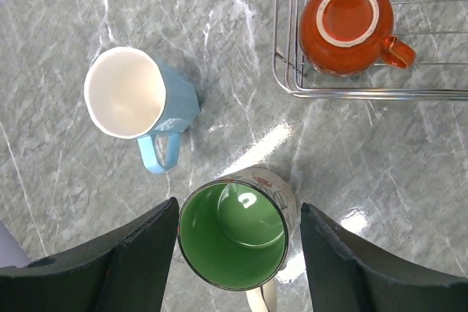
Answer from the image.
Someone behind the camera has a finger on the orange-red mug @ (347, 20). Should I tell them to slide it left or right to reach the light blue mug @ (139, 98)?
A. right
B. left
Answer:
B
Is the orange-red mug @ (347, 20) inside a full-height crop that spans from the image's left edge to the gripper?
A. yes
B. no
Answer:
B
